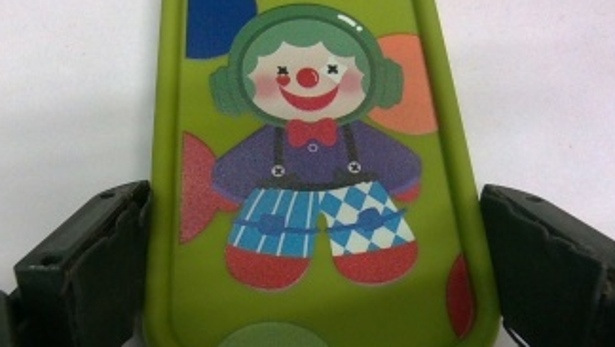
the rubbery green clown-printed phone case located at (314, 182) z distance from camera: 9.1 cm
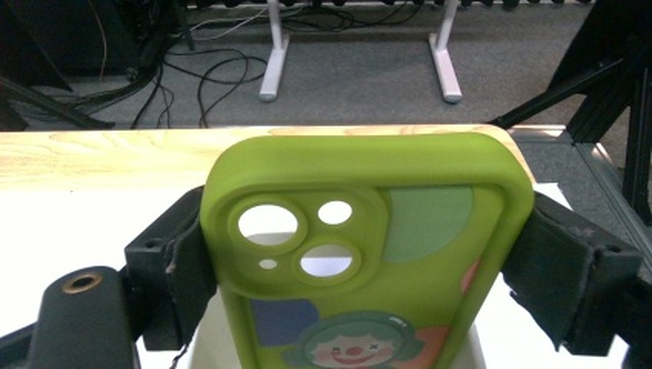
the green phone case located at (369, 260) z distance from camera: 8.0 cm
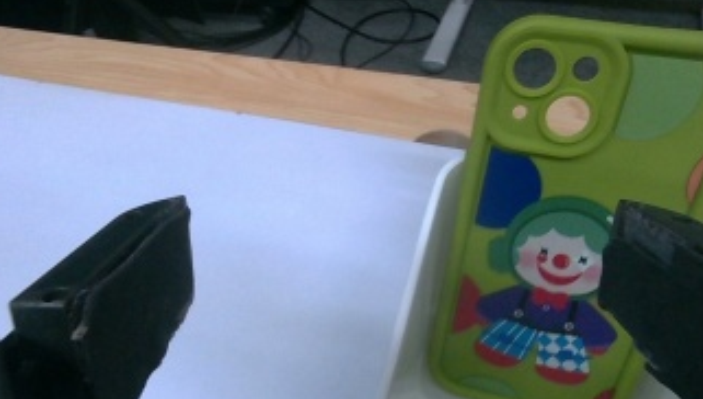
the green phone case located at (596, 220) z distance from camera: 16.0 cm
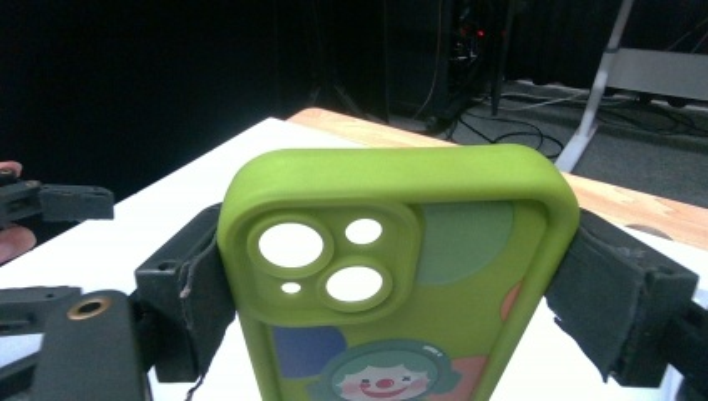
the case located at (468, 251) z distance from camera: 7.8 cm
